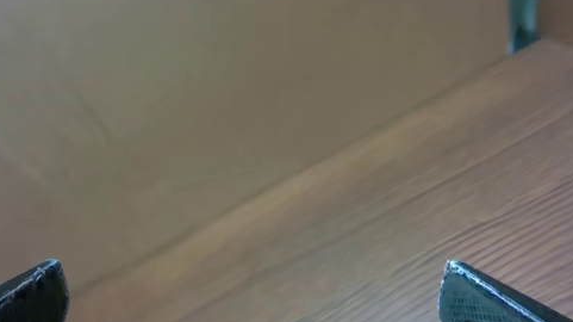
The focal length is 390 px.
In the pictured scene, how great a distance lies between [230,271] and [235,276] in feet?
0.053

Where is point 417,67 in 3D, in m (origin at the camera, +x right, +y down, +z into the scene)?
(0.224, -0.162, 0.681)

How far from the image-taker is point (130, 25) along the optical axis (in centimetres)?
49.3

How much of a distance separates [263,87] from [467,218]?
0.346m

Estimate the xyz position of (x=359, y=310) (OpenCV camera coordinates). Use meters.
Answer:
(0.092, 0.193, 0.521)

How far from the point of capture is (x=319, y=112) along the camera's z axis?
67.1 cm

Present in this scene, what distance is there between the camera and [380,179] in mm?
653

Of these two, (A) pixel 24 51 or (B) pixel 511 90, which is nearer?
(A) pixel 24 51

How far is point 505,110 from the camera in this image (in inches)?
25.53

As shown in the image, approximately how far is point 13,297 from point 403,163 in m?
0.633

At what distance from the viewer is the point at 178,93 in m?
0.570

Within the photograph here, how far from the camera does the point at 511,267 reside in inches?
19.11

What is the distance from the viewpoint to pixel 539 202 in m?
0.527

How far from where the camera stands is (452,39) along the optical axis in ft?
2.199

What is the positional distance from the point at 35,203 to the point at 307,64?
0.496 meters

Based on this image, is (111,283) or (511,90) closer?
(511,90)

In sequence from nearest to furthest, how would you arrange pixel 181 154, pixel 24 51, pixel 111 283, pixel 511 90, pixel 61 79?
pixel 24 51, pixel 61 79, pixel 181 154, pixel 511 90, pixel 111 283

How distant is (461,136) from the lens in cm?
64.8

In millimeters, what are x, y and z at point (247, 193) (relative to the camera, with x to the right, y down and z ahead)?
(-75, 61, 725)

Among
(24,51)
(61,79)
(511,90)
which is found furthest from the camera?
(511,90)

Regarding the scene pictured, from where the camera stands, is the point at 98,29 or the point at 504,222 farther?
the point at 504,222

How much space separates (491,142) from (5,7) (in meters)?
0.702

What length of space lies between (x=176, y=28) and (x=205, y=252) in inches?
15.48
